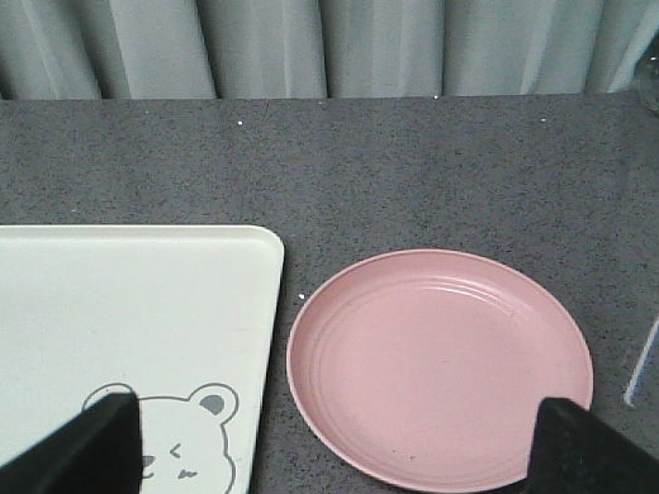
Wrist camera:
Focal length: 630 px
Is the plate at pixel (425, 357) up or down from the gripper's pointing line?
down

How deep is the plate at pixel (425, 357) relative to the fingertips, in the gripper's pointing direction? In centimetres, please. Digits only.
29.4

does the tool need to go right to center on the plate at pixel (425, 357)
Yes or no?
Yes.

